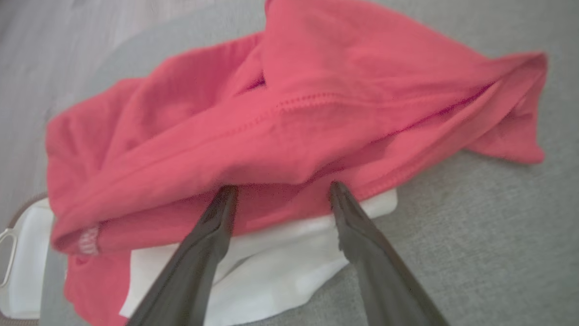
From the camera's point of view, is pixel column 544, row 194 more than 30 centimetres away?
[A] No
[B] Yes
A
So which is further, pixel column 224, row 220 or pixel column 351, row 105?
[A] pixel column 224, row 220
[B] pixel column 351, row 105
B
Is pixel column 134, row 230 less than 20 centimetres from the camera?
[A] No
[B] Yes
B
